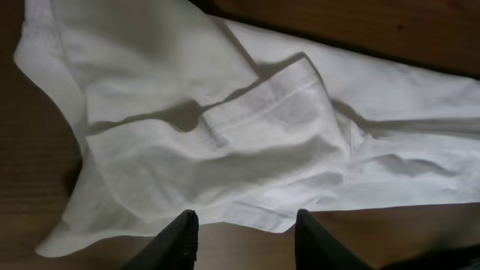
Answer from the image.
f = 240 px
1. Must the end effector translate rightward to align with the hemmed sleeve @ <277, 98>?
Yes.
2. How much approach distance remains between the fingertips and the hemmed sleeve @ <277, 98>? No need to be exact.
Around 10 centimetres to go.
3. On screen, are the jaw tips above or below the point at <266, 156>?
In the photo, the jaw tips are below the point at <266, 156>.
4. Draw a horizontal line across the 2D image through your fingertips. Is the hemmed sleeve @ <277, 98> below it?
No.
